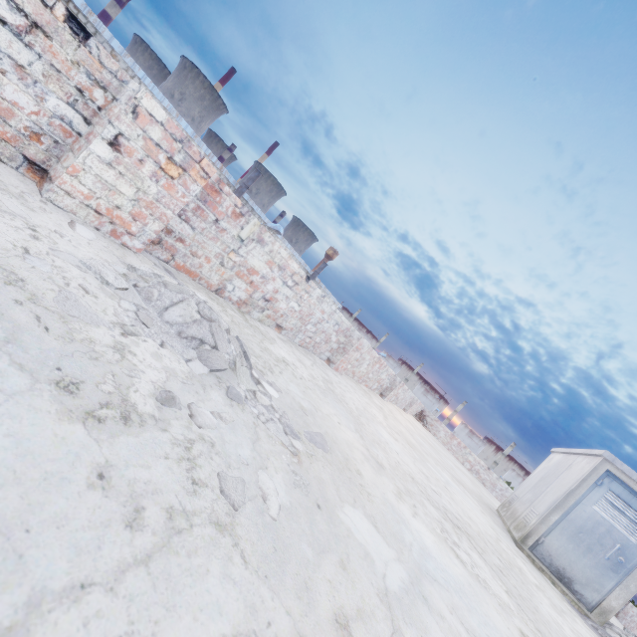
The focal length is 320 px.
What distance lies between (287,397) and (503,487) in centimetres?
1702

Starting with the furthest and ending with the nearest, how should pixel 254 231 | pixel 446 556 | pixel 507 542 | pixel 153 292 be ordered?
pixel 507 542, pixel 254 231, pixel 446 556, pixel 153 292

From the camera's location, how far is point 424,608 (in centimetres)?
134

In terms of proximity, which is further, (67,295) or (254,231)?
(254,231)

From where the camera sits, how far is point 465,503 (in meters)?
5.05

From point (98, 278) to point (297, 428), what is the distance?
4.23 ft

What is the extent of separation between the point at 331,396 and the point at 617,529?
5724 mm

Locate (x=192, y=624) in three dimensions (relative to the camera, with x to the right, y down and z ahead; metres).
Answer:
(-0.24, 0.58, 0.61)

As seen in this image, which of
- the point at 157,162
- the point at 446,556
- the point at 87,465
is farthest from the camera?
the point at 446,556

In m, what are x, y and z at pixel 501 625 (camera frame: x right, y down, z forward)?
(1.08, 1.82, 1.89)

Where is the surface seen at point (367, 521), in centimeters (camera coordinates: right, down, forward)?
(25, 103, 161)

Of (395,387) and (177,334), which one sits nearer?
(177,334)

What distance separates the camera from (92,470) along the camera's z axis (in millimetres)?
699

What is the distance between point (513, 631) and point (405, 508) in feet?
2.85

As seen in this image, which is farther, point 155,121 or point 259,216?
point 259,216

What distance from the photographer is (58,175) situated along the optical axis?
172 centimetres

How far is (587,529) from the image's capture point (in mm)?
5402

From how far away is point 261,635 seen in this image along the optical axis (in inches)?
27.4

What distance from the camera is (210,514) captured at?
858mm

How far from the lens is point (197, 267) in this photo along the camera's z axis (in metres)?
2.82

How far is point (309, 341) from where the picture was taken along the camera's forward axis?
193 inches

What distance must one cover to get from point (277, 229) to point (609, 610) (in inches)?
562

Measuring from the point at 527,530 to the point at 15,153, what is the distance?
8262mm
